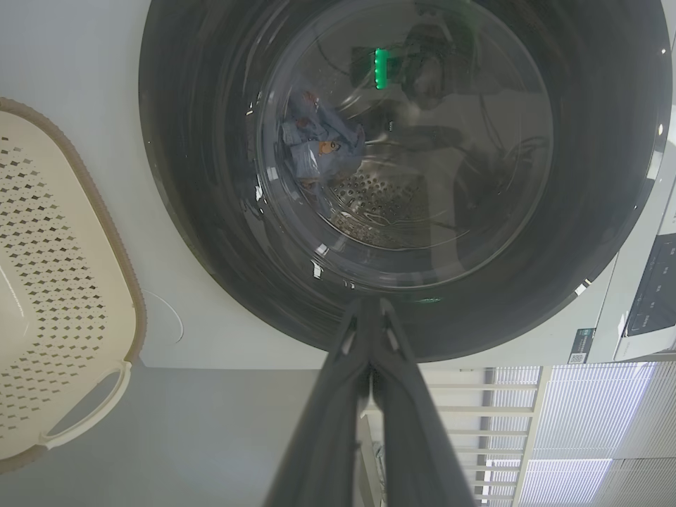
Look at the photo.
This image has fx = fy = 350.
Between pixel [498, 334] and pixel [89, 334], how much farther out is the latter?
5.5cm
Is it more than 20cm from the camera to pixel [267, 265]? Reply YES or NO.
YES
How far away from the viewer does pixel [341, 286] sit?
40.5cm
